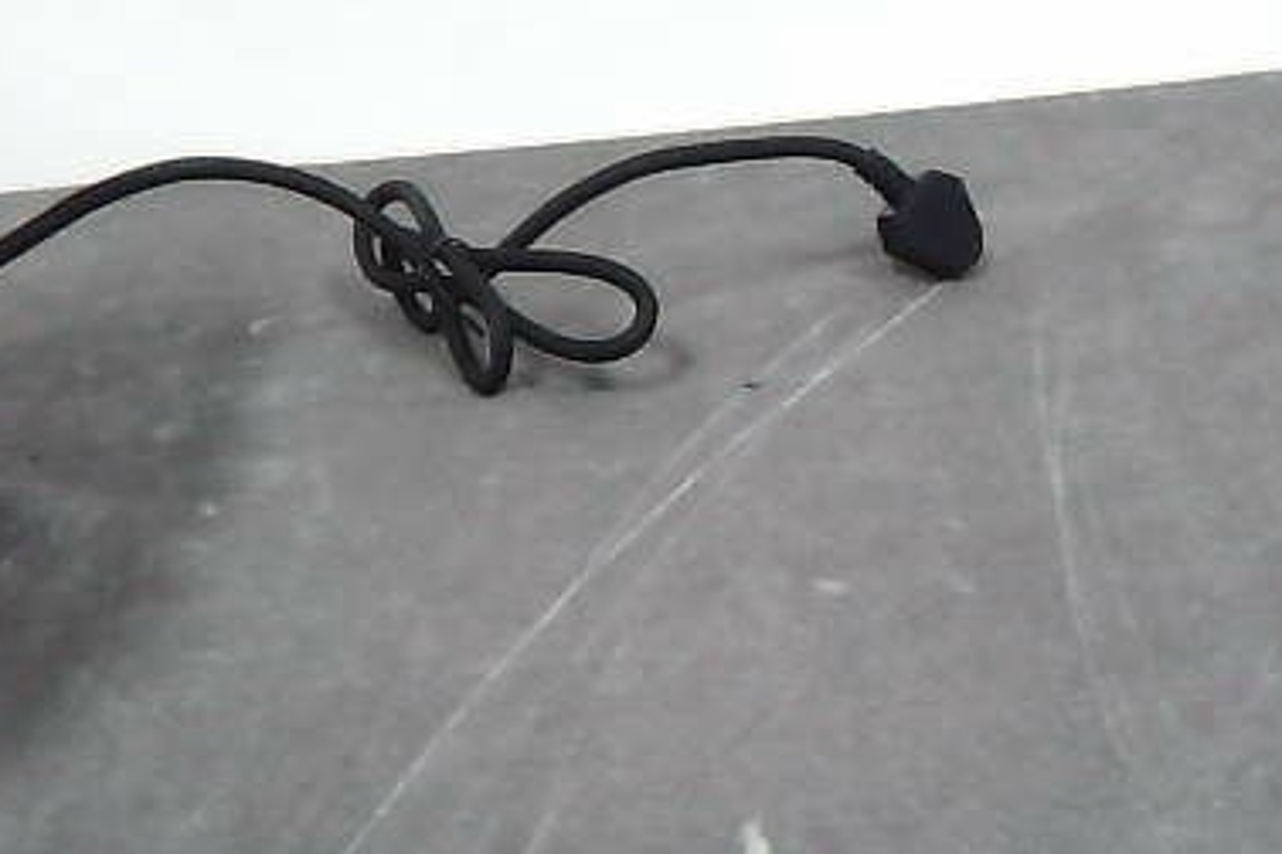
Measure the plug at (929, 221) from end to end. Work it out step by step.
True span ≈ 3.4 cm
Edge pixels: (901, 193), (970, 263)
Span in the image = √((970 - 901)² + (263 - 193)²) = 98 px
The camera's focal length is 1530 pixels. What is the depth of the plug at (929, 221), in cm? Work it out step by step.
Distance from the camera = focal length · true span / span in the image = 1530 · 3.4 / 98 = 53.1 cm
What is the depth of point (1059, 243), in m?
0.560
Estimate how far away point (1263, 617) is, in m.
0.359
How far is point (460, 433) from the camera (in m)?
0.462
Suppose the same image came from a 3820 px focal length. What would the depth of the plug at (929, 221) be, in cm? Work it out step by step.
Distance from the camera = focal length · true span / span in the image = 3820 · 3.4 / 98 = 132.5 cm
